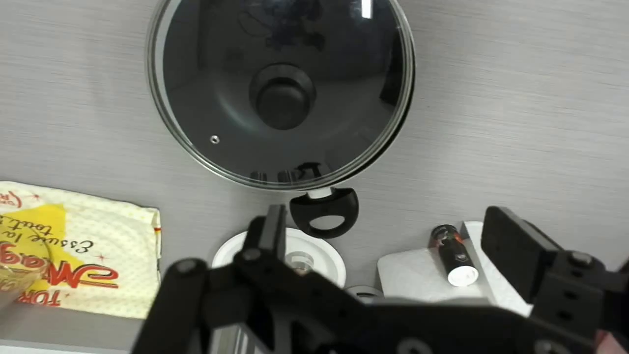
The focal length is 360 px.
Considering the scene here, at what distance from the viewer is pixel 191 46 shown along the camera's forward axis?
0.387 metres

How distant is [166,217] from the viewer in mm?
588

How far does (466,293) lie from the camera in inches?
20.08

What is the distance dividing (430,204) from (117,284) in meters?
0.558

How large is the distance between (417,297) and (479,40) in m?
0.361

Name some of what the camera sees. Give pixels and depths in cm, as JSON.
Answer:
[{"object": "pot", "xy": [348, 209], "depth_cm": 41.1}, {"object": "lid", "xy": [220, 98], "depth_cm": 43.6}]

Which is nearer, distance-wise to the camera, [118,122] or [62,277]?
[118,122]

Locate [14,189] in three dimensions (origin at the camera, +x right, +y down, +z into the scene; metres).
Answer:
(-0.445, 0.016, 0.534)

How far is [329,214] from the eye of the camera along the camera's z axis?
1.364 ft

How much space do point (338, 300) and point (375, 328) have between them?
13 millimetres

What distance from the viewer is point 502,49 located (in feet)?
1.412

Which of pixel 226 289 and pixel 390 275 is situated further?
pixel 390 275

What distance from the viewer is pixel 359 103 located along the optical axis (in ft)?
1.389

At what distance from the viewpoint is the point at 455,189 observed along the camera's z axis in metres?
0.544

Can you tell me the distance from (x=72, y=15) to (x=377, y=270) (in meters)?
0.576

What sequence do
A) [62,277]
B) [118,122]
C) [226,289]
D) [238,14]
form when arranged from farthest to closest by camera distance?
[62,277]
[118,122]
[238,14]
[226,289]

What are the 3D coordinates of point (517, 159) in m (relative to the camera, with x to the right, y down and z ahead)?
(0.287, -0.027, 0.514)

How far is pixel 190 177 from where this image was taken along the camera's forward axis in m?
0.543
